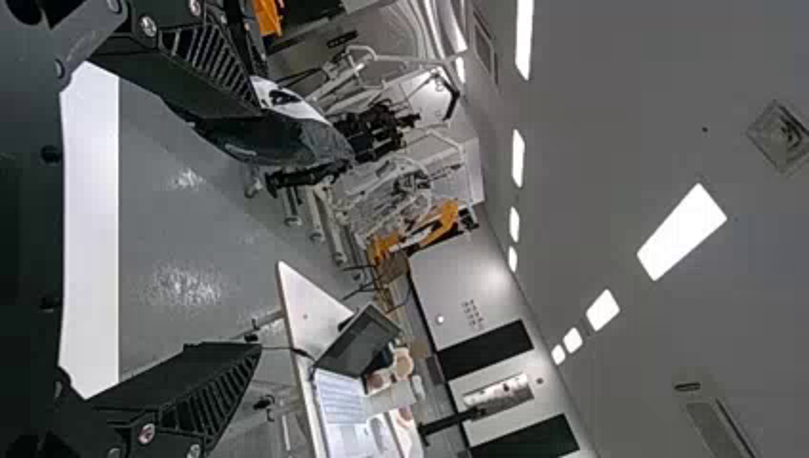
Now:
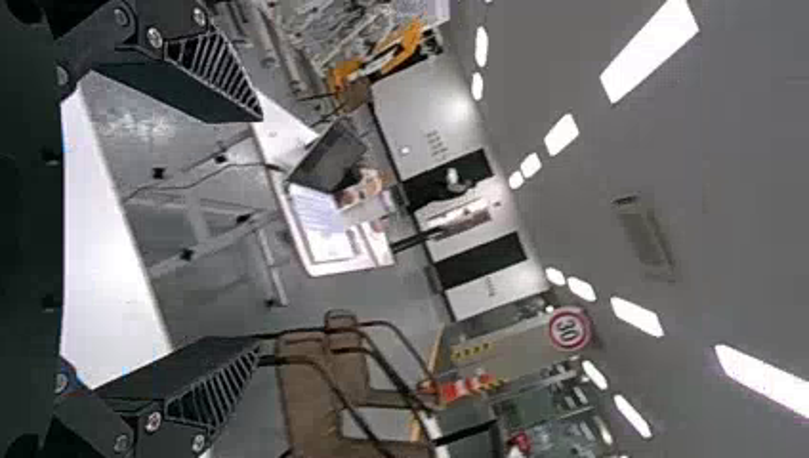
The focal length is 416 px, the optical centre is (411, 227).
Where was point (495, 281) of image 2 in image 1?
out of view
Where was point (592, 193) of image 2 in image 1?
[646, 375]
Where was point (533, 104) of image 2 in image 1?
[569, 277]
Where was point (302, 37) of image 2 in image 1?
[348, 215]
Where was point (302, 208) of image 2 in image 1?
[325, 398]
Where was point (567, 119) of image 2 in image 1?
[607, 294]
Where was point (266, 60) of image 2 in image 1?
[313, 235]
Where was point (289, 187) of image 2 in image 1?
[314, 374]
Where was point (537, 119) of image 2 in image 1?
[576, 294]
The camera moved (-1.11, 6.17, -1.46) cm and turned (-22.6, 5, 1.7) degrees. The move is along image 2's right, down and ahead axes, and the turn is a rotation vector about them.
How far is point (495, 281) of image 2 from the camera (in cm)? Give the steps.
In image 1: out of view, so can't triangulate
Depth by eye: about 1002.9 cm
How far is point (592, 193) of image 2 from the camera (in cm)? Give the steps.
In image 1: (646, 375)
Lens distortion: small
Corrected for the turn = (646, 375) rotated by (22.6, -5, -1.7) degrees = (591, 197)
Shift in y = 197 - 193 = 4 px, too small to triangulate
Depth by eye: about 505.1 cm
